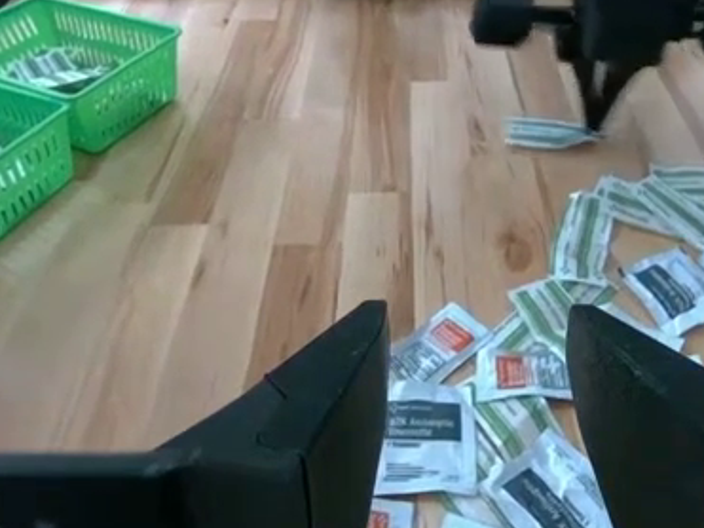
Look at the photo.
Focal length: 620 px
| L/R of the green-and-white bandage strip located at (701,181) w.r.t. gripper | Right. |
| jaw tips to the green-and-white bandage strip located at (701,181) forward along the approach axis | 13.1 inches. |
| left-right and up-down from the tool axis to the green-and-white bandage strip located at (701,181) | Right: 7.2 inches, down: 2.4 inches. |
